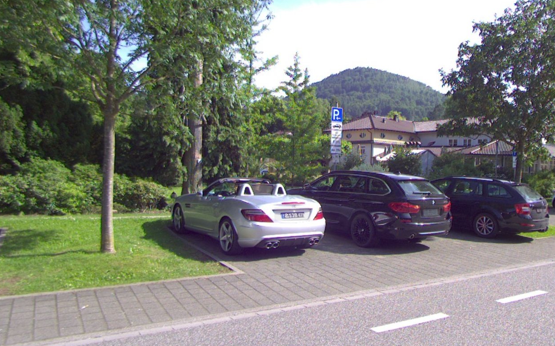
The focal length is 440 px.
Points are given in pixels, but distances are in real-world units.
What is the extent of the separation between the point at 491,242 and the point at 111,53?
27.3 ft

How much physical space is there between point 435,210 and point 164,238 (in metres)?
5.35

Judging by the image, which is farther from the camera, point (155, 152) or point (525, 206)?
point (155, 152)

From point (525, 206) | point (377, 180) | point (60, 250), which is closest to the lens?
point (60, 250)

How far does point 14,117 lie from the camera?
1807 cm

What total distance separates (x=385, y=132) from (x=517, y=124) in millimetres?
63937

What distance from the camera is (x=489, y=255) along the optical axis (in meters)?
8.11

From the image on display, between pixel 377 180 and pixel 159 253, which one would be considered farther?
pixel 377 180

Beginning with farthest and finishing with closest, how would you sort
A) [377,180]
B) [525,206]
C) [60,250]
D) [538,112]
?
1. [538,112]
2. [525,206]
3. [377,180]
4. [60,250]

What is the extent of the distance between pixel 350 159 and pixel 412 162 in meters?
9.40

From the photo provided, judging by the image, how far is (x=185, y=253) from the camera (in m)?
7.62

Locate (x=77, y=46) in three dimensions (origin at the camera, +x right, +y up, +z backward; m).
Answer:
(-2.59, 1.59, -6.05)

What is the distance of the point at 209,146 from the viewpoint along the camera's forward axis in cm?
2117

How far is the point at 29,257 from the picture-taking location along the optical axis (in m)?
6.90

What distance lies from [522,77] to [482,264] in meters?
5.94

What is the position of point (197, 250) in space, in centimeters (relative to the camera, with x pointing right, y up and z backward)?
(-139, -131, -787)

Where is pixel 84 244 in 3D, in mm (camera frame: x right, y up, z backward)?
(-3161, -1130, -7561)

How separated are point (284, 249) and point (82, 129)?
15556 millimetres

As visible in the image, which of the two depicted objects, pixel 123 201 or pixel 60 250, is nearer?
pixel 60 250

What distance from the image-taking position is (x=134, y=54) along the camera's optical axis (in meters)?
6.44

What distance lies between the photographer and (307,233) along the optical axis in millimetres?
7629

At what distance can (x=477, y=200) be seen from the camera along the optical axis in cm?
1052

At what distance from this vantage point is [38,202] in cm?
1648
